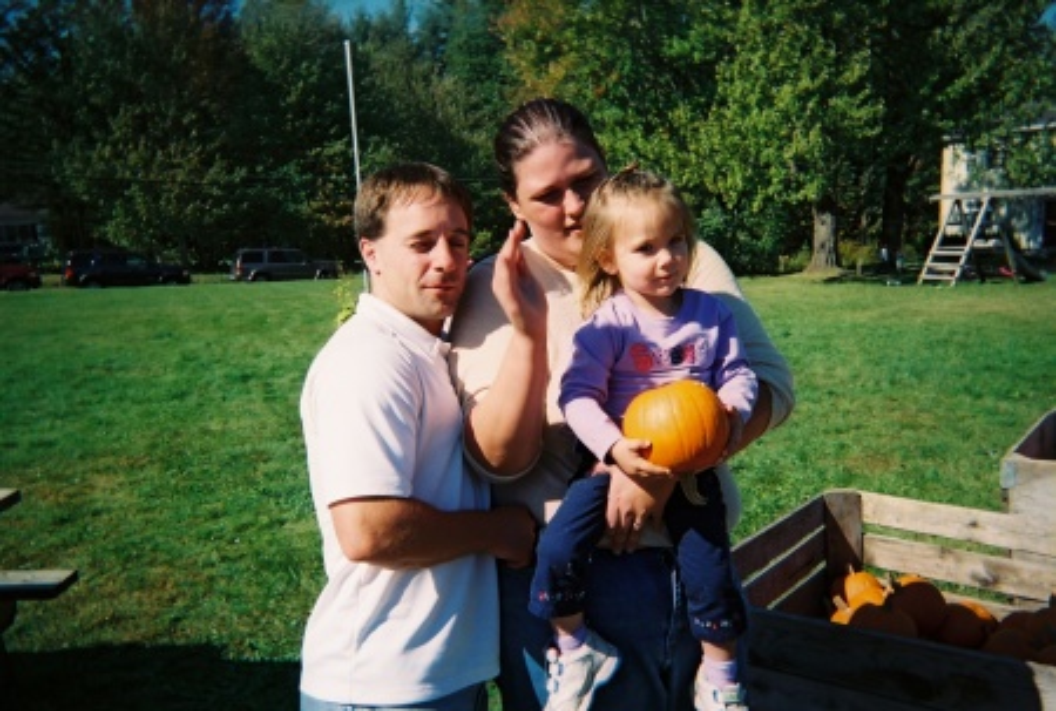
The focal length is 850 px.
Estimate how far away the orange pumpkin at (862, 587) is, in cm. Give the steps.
Opposite edges: (833, 589), (886, 589)
Actual size ≈ 25.2 cm
Size in pixels = 886 - 833 = 53 px
Depth = focal length * actual size / size in pixels = 850 * 25.2 / 53 = 404.2 cm
